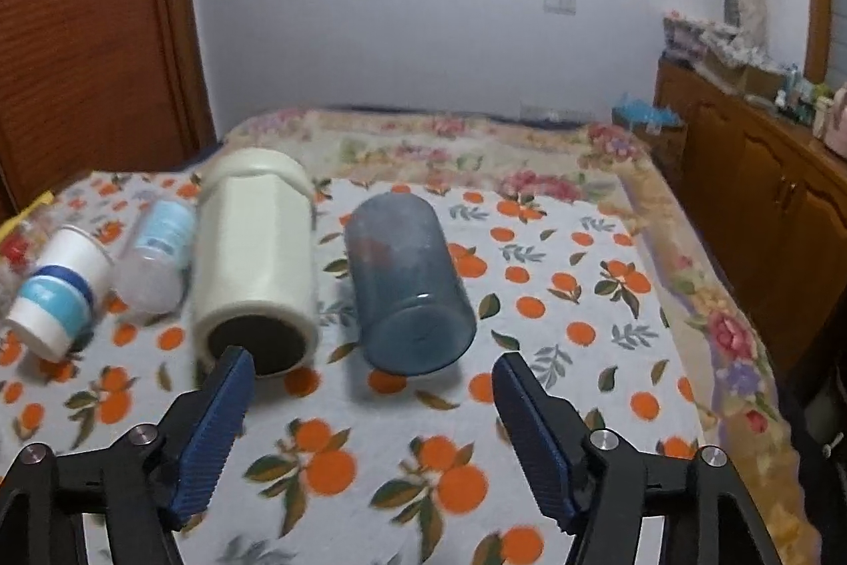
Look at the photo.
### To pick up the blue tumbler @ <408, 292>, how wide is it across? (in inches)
2.3 in.

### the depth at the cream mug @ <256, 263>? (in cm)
20.3 cm.

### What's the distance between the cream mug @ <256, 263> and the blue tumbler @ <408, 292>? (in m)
0.078 m.

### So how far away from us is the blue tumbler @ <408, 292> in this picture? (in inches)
7.9 in.

